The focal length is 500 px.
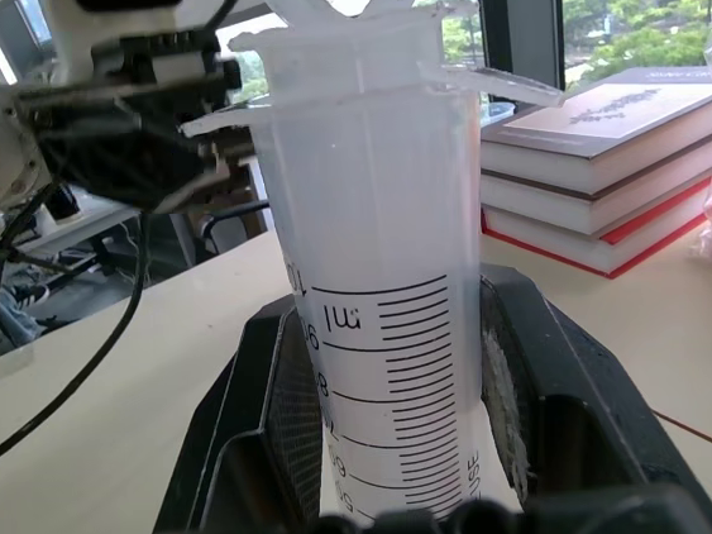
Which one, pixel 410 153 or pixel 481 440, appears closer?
pixel 410 153

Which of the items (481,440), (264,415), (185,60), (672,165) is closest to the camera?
(264,415)

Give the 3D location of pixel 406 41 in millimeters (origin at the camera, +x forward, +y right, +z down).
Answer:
(67, 7, -30)

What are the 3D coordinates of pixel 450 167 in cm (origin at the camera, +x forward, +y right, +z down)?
(7.2, 1.4, -1.4)

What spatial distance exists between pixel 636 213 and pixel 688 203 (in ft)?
0.19

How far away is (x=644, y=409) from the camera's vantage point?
62mm

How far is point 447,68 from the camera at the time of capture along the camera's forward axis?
69 mm

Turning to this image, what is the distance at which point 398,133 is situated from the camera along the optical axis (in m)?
0.07

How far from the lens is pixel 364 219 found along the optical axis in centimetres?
7.1

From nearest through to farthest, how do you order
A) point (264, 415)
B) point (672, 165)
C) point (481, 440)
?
1. point (264, 415)
2. point (481, 440)
3. point (672, 165)

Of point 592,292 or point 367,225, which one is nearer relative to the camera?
point 367,225

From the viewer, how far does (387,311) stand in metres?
0.07

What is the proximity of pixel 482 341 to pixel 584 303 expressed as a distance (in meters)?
0.36

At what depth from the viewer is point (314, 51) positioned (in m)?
0.07

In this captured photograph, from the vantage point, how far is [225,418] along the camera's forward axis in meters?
0.06

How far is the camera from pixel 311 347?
85 mm

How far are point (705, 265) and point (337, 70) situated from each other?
1.520 ft

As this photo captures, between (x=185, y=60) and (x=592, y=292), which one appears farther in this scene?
(x=592, y=292)

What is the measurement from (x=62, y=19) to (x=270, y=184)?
13.7 cm

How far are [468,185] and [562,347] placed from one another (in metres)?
0.03

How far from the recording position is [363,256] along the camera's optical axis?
0.238 ft

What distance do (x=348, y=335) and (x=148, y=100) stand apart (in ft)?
0.40

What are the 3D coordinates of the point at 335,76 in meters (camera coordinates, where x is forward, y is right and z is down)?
(0.067, -0.003, -0.026)
